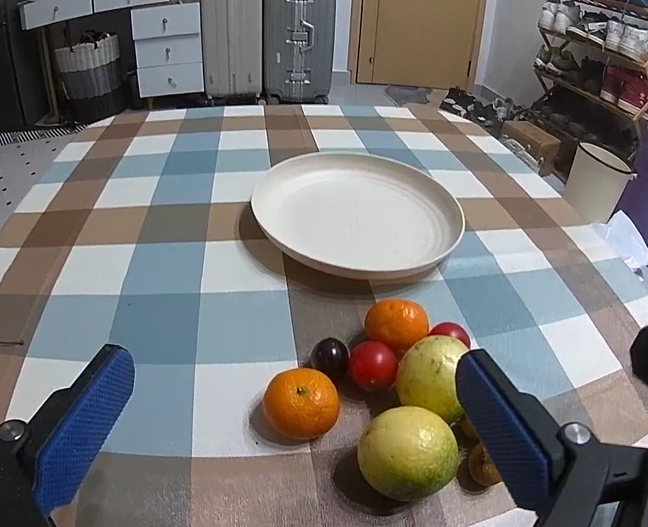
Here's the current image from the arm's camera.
Operator: Of the surface at (141,406) and the surface at (73,98), which has the smaller depth?
Robot: the surface at (141,406)
Operator: Need the closer of the surface at (142,233) and the surface at (375,37) to the camera.
Robot: the surface at (142,233)
Operator: Which object, the surface at (133,299) or the surface at (574,39), has more distance to the camera?
Robot: the surface at (574,39)
Operator: I'd like the distance from the camera to the surface at (589,132).
Robot: 1.46 metres
